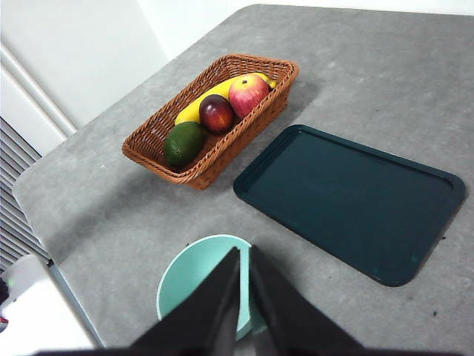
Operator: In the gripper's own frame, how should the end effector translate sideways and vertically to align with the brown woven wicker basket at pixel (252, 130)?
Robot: 1.5 cm right, then 5.3 cm down
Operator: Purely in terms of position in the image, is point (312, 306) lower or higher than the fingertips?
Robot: lower
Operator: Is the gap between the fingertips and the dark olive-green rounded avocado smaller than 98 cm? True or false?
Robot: true
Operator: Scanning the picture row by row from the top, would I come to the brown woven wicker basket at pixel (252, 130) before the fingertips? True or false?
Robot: true
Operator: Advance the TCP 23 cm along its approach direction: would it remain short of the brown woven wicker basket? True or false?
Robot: true
